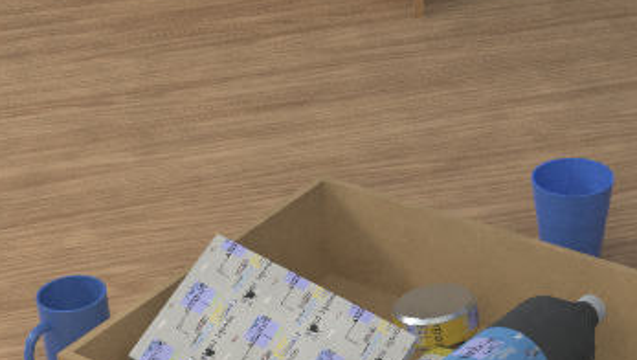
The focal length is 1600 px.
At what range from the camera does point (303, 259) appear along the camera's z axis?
1.719 m

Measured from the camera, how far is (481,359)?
131.2 cm

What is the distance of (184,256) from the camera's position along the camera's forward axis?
182.6 centimetres

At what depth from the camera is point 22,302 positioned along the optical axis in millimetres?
1761

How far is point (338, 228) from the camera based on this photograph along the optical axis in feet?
5.672

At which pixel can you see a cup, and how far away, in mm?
(573, 212), 1689 mm

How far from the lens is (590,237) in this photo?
5.621ft

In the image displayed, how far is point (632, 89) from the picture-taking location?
2142 mm

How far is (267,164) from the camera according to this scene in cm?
201.3
